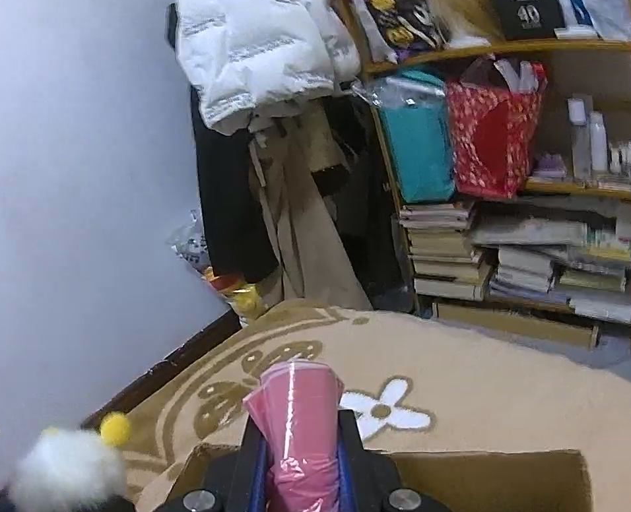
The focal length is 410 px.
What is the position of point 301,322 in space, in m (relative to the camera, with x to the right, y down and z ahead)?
(-0.020, 0.098, 0.599)

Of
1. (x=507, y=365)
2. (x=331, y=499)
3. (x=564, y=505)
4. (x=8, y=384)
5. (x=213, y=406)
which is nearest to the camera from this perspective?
(x=331, y=499)

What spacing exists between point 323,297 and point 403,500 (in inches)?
45.96

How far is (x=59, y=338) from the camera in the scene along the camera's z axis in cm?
102.3

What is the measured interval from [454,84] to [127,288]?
106.9cm

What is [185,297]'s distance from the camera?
1307 mm

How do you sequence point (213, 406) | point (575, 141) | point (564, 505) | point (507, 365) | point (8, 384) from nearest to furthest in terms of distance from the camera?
point (564, 505) → point (507, 365) → point (213, 406) → point (575, 141) → point (8, 384)

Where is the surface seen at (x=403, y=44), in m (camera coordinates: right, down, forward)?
(0.214, -0.523, 0.885)

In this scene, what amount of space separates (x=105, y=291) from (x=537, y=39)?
1.319m

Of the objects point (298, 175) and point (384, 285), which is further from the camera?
point (384, 285)

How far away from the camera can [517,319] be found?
100.4cm

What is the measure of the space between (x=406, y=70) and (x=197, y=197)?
77.0 cm

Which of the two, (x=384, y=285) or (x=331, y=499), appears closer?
(x=331, y=499)

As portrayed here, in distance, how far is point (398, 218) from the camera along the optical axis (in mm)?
1088

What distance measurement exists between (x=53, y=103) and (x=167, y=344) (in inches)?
34.33

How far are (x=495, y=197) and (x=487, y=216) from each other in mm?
164

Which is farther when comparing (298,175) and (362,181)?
(362,181)

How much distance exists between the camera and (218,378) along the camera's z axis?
525 millimetres

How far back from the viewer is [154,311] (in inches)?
48.63

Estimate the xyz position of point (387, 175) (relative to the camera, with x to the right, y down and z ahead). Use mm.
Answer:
(193, -220, 1073)

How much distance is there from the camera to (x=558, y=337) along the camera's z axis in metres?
0.946

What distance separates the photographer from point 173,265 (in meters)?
1.271

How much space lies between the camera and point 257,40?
2.494 feet
